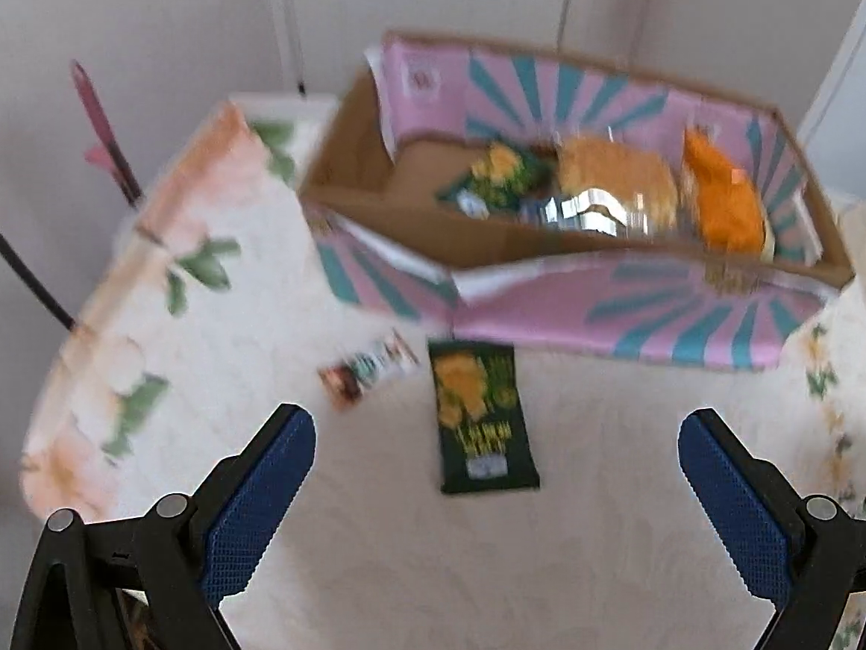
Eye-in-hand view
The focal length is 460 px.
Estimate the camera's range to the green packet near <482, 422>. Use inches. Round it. Somewhere near 10 in.
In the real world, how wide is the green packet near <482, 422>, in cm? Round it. 5 cm wide.
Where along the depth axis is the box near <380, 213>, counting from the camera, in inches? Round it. Maybe 8 in.
